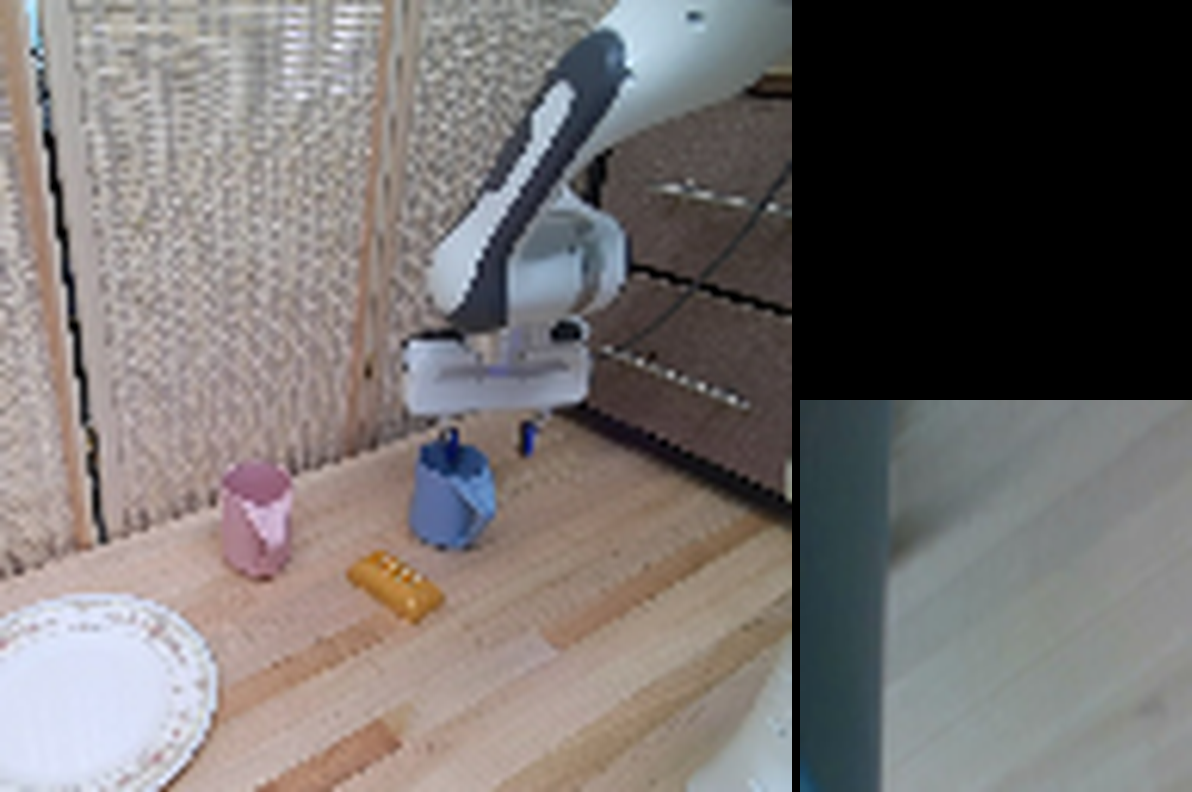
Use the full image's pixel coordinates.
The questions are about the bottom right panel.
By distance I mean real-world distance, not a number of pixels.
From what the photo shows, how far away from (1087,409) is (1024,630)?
4.0 cm

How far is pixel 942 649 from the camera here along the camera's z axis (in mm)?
177

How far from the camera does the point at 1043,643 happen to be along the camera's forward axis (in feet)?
0.587

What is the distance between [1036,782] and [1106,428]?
7.2 centimetres

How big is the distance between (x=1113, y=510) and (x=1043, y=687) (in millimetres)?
37

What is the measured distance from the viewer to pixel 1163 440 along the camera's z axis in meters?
0.161

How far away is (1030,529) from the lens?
0.546 feet

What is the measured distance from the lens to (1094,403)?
0.513 ft

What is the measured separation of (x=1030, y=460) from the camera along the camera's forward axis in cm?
16.0

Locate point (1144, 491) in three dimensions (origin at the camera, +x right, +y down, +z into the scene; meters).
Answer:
(0.031, -0.016, 0.165)

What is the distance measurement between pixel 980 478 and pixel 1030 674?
0.040m

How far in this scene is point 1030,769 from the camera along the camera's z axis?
19.4 centimetres

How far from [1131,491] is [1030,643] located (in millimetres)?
34

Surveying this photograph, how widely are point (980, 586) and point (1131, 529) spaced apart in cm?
3.4

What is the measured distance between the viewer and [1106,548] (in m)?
0.170

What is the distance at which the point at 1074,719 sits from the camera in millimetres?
189

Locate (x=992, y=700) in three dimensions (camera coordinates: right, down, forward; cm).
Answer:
(-0.1, 1.9, 18.4)

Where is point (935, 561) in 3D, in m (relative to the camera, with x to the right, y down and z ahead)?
(-0.013, -0.006, 0.168)
